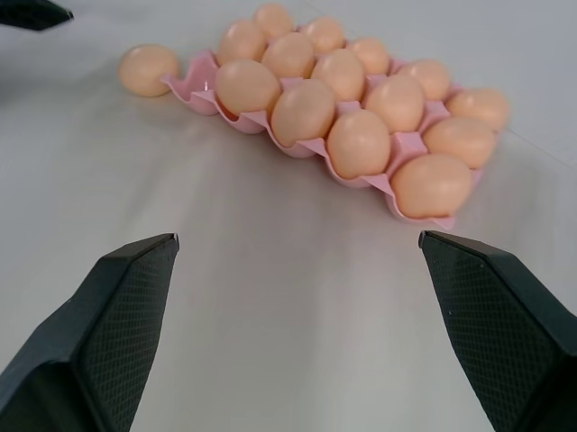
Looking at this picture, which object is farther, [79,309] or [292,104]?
[292,104]

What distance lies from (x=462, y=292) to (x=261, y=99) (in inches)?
8.10

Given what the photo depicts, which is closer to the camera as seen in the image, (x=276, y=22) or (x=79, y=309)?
(x=79, y=309)

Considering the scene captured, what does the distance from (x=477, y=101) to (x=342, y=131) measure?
0.116 meters

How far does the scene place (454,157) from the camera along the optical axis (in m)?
0.213

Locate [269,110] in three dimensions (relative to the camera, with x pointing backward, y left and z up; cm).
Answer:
(-25.1, 1.1, 7.4)

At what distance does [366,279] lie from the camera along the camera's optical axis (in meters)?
0.212

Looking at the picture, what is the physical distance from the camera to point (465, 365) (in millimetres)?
79

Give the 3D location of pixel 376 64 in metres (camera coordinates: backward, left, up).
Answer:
(-0.277, -0.072, 0.118)

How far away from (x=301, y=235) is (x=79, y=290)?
0.562ft

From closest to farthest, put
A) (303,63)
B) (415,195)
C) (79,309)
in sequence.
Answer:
(79,309)
(415,195)
(303,63)

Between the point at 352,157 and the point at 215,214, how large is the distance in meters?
0.096

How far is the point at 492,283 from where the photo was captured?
0.070m

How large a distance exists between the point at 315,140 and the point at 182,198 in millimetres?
98

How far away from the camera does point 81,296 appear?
0.211ft

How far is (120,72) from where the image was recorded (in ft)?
0.916

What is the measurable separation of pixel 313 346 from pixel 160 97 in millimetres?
234

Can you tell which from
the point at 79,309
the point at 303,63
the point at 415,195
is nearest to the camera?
the point at 79,309

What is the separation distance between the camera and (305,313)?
0.197 metres

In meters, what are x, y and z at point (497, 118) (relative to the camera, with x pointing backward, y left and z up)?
(-0.253, -0.153, 0.069)

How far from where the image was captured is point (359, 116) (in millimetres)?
221

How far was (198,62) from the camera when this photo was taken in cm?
28.3

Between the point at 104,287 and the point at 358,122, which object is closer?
the point at 104,287
